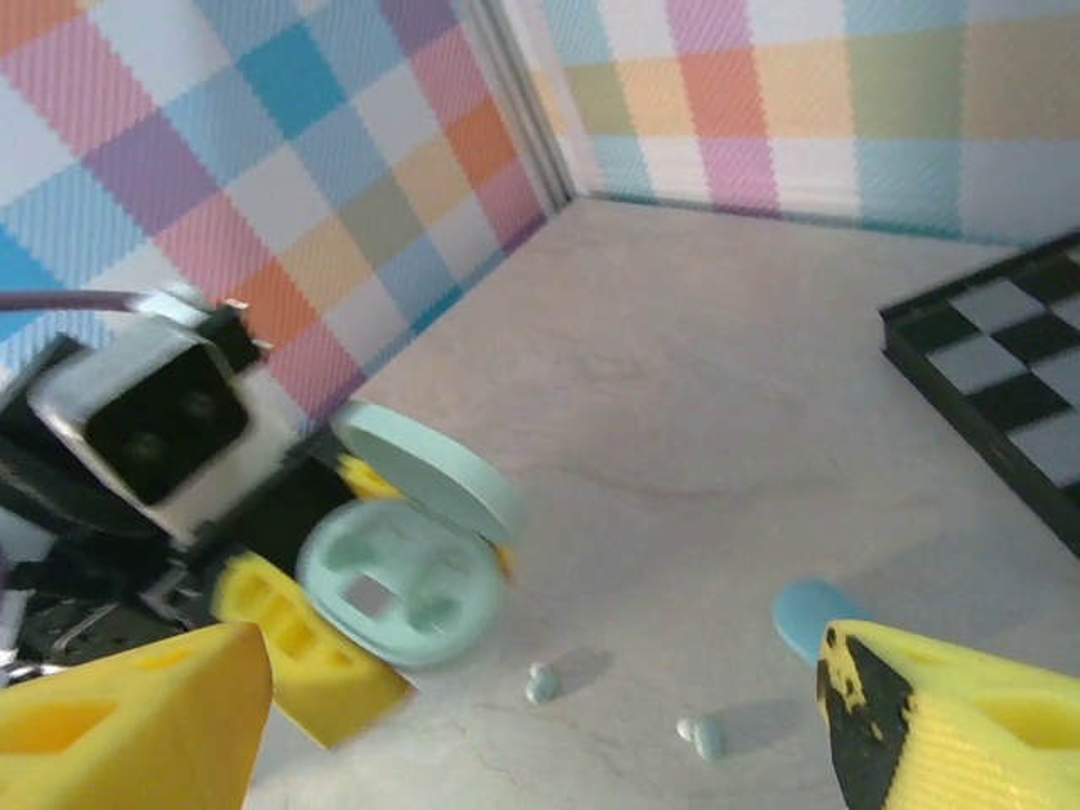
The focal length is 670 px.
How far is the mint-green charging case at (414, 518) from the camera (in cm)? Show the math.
True size: about 5.6 cm
Opposite edges: (375, 654), (439, 434)
Size in the image = sqrt((439 - 375)^2 + (654 - 434)^2) = 229 px
Depth = focal length * true size / size in the image = 670 * 5.6 / 229 = 16.4 cm
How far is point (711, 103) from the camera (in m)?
0.675
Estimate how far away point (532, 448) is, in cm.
59.4
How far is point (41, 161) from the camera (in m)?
0.585
